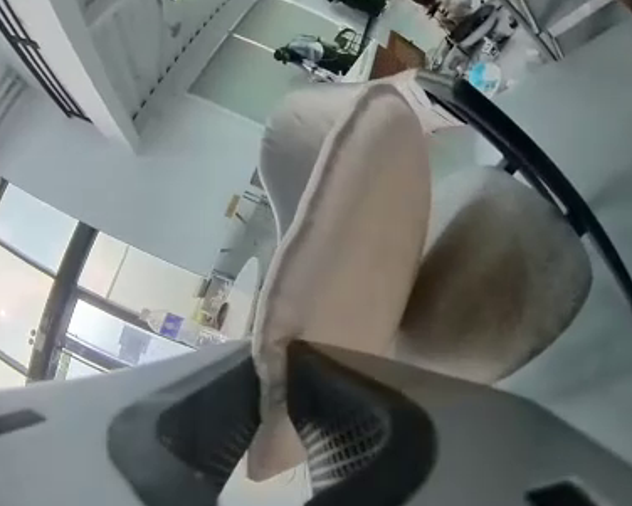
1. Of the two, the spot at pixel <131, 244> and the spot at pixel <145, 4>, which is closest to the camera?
the spot at pixel <145, 4>
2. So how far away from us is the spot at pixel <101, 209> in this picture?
2.53 meters
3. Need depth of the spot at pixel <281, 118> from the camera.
0.50 meters
